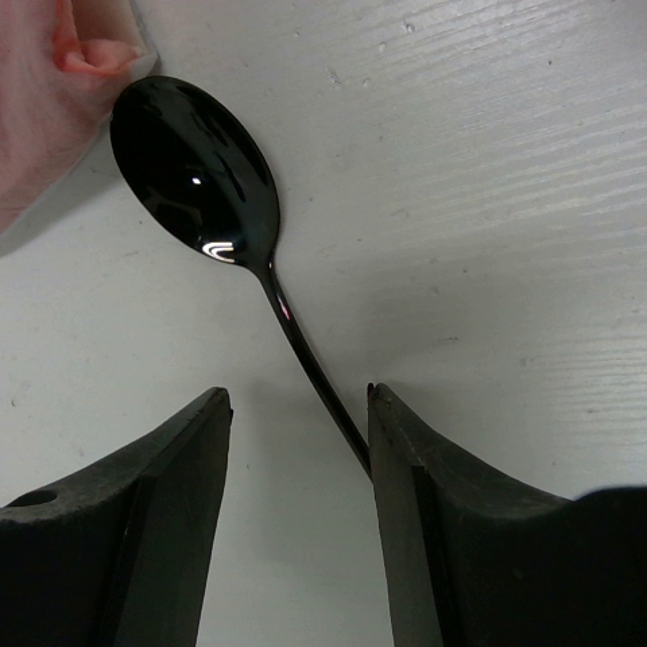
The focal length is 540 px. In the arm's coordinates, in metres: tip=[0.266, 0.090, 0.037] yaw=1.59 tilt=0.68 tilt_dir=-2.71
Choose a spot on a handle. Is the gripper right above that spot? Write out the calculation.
Handle: at (302, 344)
Spot straight below the gripper: (312, 380)
Error right in the image ≈ -0.003 m
Error up in the image ≈ 0.011 m
Image right, in the arm's axes = (cos(yaw), sin(yaw)) = (cos(1.59), sin(1.59)) = (-0.019, 1.000)
Image up, in the arm's axes = (-sin(yaw), cos(yaw)) = (-1.000, -0.019)
Move = error right × image right + error up × image up = -0.003 × (-0.019, 1.000) + 0.011 × (-1.000, -0.019) = (-0.011, -0.003) m
Goal = tip + move = (0.266, 0.090) + (-0.011, -0.003) = (0.255, 0.087) m
Length of the move = √((-0.011)² + (-0.003)²) = 0.011 m
Lined up (within 0.02 m)? 0.011 < 0.02, so yes
